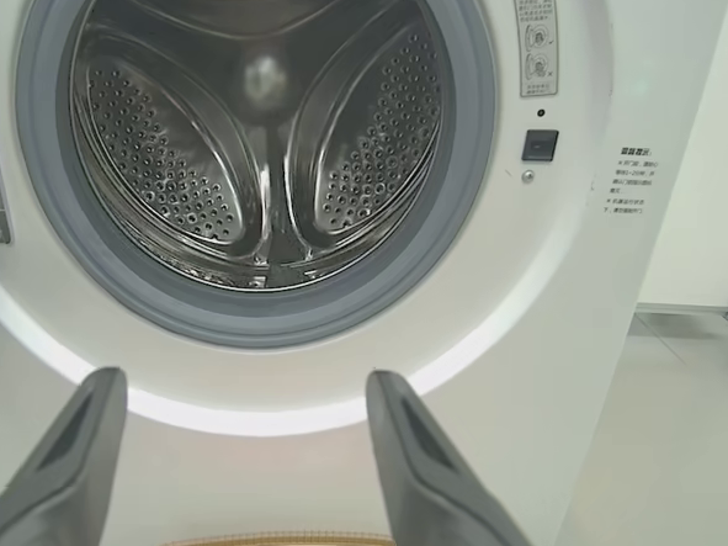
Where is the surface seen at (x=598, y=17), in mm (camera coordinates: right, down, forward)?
(138, -153, 392)

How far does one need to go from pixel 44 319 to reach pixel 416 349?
0.963 ft

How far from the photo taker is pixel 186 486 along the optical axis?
0.507 meters

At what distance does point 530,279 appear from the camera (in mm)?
466

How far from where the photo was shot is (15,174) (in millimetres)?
394

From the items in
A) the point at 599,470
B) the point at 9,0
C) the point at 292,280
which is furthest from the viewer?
the point at 599,470

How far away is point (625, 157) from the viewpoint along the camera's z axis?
1.391 feet

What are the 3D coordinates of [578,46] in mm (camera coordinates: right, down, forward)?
(131, -140, 404)

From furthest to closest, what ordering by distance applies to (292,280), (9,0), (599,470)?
1. (599,470)
2. (292,280)
3. (9,0)

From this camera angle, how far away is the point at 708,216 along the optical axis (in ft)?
3.608

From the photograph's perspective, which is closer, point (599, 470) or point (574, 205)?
point (574, 205)

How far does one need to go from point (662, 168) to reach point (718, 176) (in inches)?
29.18

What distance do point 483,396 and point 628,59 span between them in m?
0.255

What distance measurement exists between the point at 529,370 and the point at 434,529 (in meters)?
0.434

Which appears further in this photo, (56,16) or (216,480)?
(216,480)

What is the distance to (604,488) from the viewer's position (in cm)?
80.2

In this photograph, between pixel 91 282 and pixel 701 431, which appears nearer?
pixel 91 282

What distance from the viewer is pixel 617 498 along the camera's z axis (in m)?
0.788

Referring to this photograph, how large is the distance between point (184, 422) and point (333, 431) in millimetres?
122

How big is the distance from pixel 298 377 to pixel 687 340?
93.9 cm

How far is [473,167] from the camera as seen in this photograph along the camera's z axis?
42.9 cm

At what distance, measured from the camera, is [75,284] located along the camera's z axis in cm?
43.6

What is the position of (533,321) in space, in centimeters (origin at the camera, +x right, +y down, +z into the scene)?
(12.2, 3.6, 47.0)
